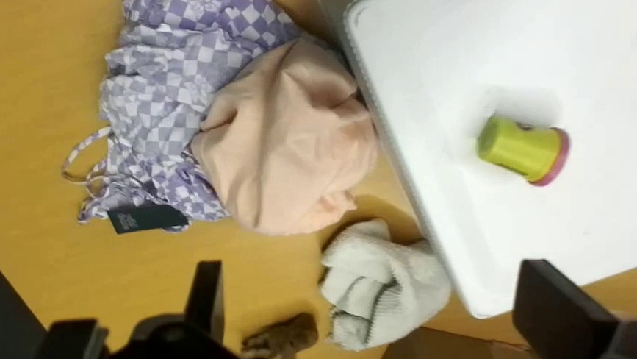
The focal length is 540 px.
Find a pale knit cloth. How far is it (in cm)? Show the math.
Location: (383, 282)
Opposite edges: (371, 220), (396, 340)
Size in pixels = sqrt((396 - 371)**2 + (340 - 220)**2) = 123 px
Physical size ~ 15.8 cm
Depth = focal length * physical size / size in pixels = 540 * 15.8 / 123 = 69.4 cm
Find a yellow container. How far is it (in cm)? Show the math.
Location: (516, 148)
Opposite edges: (484, 126), (563, 165)
Size in pixels = sqrt((563 - 484)**2 + (165 - 126)**2) = 88 px
Physical size ~ 6.9 cm
Depth = focal length * physical size / size in pixels = 540 * 6.9 / 88 = 42.3 cm
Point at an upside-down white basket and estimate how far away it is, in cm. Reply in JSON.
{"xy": [636, 68], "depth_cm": 42.9}
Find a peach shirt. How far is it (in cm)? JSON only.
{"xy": [287, 139], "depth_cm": 47.7}
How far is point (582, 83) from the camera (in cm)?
43.6
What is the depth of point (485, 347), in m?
0.792
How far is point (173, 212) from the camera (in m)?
0.659
